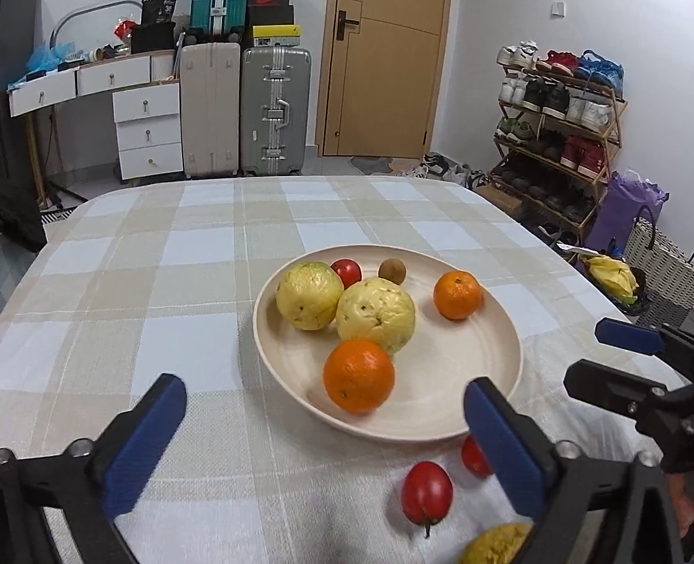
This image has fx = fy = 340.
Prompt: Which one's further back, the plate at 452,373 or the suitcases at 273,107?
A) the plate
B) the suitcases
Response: B)

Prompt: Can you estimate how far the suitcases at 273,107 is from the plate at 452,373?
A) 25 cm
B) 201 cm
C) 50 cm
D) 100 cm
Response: B)

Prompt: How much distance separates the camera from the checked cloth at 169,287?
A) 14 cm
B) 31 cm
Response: B)

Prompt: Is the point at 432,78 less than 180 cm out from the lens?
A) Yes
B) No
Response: B)

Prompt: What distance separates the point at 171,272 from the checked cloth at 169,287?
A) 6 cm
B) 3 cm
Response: B)

